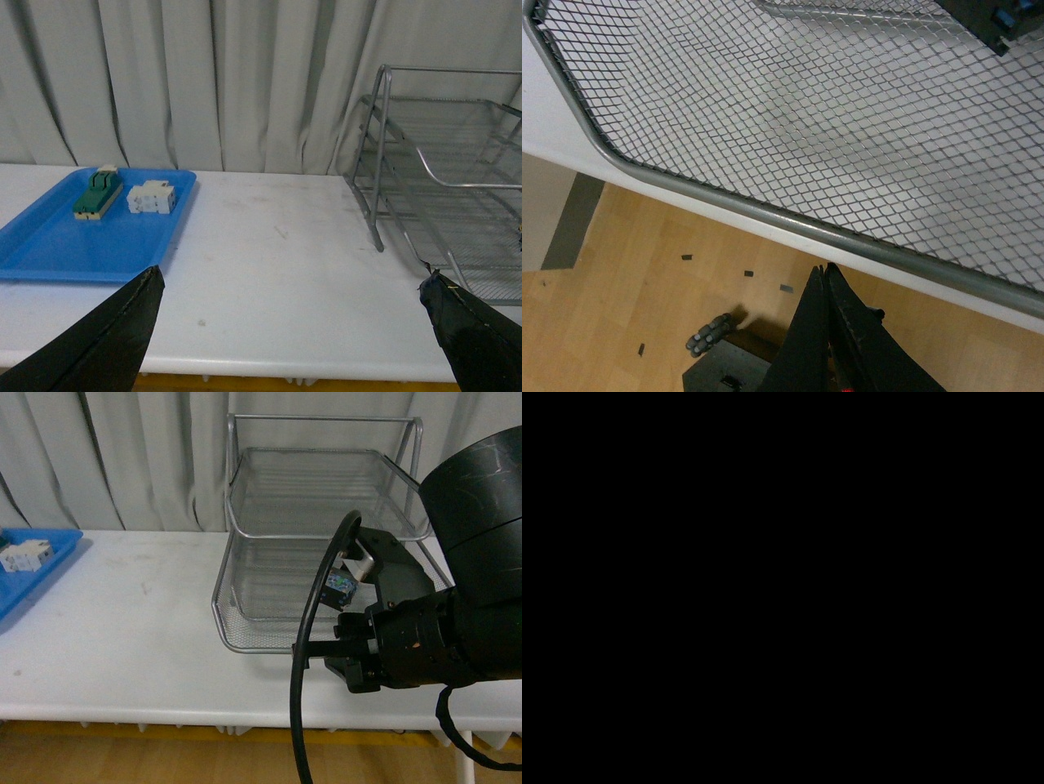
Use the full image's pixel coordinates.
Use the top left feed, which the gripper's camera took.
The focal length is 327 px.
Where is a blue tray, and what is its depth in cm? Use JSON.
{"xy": [49, 245], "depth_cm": 52.1}
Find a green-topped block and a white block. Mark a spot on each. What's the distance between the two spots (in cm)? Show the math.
Green-topped block: at (97, 194), depth: about 59.2 cm
White block: at (150, 199), depth: about 58.4 cm
Gap across the image: about 10.1 cm
Depth gap = 59.2 - 58.4 = 0.8 cm
Distance = sqrt(gap across the image^2 + depth gap^2) = sqrt(10.1^2 + 0.8^2) = 10.1 cm
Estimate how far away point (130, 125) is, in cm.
69.5
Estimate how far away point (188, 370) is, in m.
0.356
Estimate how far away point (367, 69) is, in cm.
61.5
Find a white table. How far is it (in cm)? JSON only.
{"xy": [277, 270], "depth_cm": 48.6}
